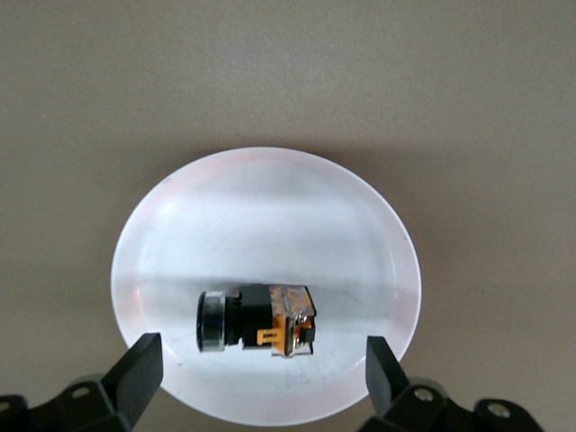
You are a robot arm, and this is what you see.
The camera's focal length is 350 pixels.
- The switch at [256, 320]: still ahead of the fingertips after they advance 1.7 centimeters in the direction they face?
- yep
